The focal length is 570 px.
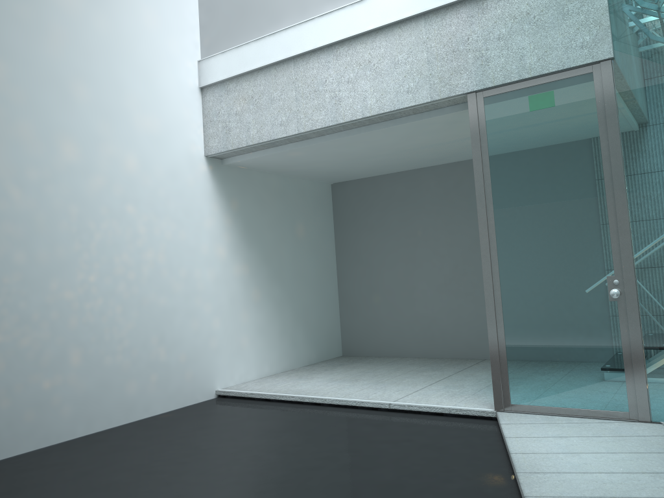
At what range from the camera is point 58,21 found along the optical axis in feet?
13.3

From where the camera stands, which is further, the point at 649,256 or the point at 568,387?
the point at 568,387

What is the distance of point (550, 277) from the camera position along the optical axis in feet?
11.4

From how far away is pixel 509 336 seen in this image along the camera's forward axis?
3582mm

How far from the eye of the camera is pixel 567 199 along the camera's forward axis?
3.42 metres

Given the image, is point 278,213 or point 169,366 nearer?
point 169,366

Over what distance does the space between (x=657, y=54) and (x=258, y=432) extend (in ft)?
10.7

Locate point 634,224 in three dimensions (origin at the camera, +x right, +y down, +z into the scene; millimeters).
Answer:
(1692, -25, 3215)

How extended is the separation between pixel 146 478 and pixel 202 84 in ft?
11.0

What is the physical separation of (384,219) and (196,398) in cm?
278

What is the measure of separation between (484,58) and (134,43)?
2742 millimetres

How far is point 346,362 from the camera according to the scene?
6044 mm

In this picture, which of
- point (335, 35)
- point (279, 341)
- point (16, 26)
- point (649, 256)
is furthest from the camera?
point (279, 341)

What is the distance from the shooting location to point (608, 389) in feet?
10.7

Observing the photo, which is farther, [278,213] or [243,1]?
[278,213]

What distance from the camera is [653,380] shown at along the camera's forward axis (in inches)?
124

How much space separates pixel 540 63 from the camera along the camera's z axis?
351 centimetres

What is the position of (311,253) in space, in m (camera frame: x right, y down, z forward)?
(-0.22, 0.27, 6.30)

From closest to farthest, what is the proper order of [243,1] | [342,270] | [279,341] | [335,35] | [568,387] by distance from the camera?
1. [568,387]
2. [335,35]
3. [243,1]
4. [279,341]
5. [342,270]

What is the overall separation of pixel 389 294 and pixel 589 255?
10.2 feet

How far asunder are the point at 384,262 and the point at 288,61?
102 inches

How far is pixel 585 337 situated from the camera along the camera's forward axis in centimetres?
334

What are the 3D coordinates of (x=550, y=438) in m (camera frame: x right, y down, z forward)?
(1.13, 1.08, 2.97)
